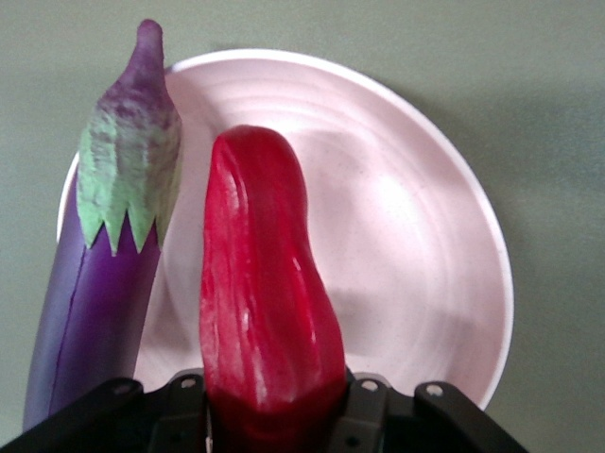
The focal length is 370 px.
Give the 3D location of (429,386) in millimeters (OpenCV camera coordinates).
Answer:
(39, 49, 114)

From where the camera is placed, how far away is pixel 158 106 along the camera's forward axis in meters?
0.127

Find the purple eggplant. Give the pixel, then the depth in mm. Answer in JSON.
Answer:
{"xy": [90, 293], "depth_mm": 130}

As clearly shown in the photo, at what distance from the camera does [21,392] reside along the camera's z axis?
254mm

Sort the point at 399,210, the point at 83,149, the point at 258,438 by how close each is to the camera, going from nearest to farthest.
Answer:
the point at 258,438 → the point at 83,149 → the point at 399,210

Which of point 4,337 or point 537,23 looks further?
point 4,337

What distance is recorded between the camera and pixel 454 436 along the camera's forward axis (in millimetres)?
95

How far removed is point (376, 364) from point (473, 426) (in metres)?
0.075

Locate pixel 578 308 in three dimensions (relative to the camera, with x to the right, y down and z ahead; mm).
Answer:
(110, 31, 147)

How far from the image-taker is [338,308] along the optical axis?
16.8cm

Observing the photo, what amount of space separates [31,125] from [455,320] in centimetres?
23.0

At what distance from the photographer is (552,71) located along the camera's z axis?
128 mm

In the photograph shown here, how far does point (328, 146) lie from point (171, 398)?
0.349 ft

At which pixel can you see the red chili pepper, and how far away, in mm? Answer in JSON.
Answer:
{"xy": [260, 283], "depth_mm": 103}

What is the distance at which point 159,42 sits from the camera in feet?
0.415

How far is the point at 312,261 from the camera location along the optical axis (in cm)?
11.6

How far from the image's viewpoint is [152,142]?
125 mm

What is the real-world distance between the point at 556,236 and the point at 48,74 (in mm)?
244

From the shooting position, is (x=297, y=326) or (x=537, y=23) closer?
(x=297, y=326)

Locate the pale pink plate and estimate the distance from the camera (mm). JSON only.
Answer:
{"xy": [425, 237], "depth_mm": 148}
